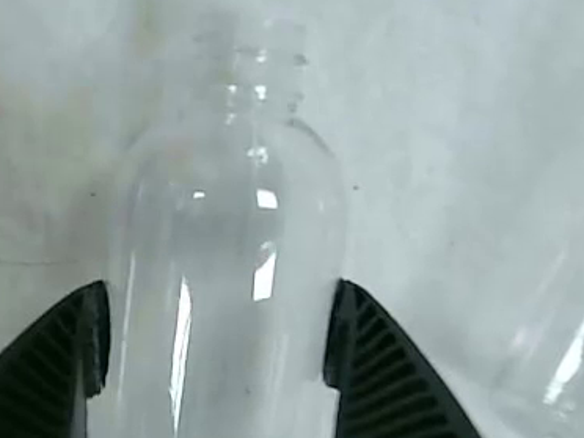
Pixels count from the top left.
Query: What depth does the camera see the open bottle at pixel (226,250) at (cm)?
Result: The camera is 14.3 centimeters from the open bottle at pixel (226,250).
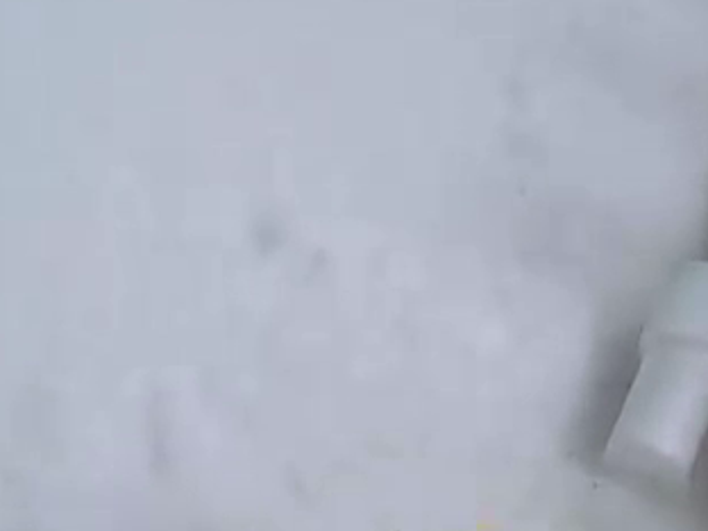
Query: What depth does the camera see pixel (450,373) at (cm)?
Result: The camera is 20.4 centimeters from pixel (450,373).
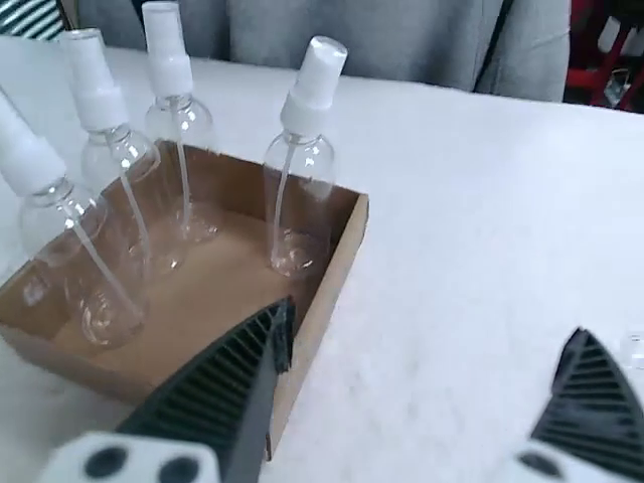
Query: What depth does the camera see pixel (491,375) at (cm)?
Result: The camera is 30.1 centimeters from pixel (491,375).
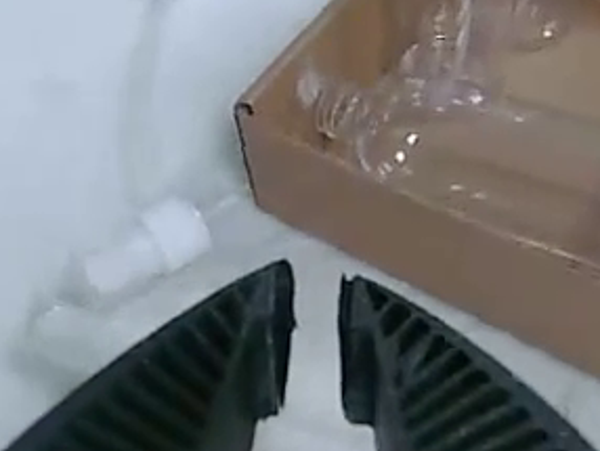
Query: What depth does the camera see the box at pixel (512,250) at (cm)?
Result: The camera is 24.4 centimeters from the box at pixel (512,250).
